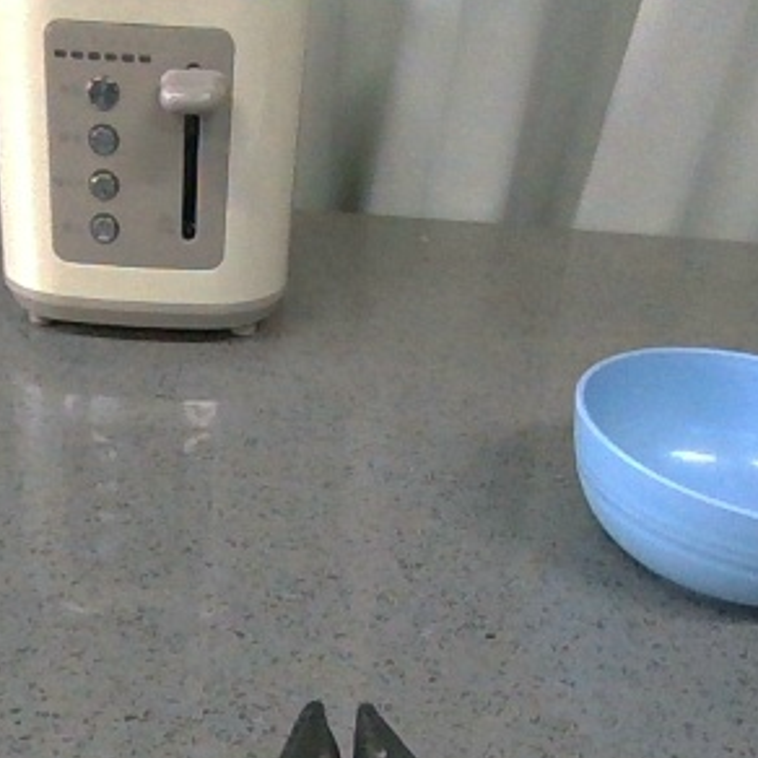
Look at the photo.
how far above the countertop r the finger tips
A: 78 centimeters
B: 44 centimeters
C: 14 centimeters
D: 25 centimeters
C
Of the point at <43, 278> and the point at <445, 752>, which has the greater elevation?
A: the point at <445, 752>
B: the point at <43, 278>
B
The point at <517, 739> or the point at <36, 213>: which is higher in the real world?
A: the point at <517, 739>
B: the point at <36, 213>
B
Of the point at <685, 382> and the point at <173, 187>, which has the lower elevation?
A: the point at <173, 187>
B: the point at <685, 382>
B
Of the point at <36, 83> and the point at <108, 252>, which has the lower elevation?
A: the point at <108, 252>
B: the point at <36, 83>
A
